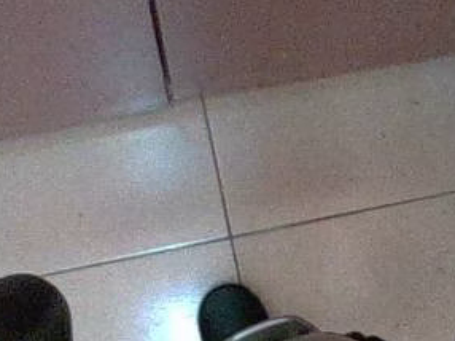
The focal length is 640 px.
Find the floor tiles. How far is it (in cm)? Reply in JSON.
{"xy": [110, 204], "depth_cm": 61.3}
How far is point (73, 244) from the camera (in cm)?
61.4
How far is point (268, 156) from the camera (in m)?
0.613
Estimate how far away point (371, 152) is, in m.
0.614
